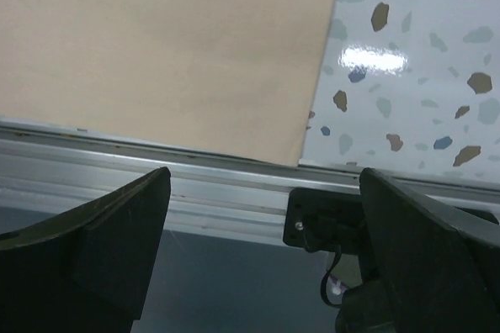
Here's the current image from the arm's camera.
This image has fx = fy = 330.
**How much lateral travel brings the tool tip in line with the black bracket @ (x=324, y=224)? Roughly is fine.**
About 2 inches right, I think.

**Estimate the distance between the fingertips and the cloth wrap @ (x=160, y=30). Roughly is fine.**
The gap is 7 inches.

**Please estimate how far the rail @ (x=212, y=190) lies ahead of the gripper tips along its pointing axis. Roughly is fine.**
Approximately 4 inches.

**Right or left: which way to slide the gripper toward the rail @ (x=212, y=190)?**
My answer: left.

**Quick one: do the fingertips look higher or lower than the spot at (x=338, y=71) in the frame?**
In the frame, the fingertips appear lower than the spot at (x=338, y=71).

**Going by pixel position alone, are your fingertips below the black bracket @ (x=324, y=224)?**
No.

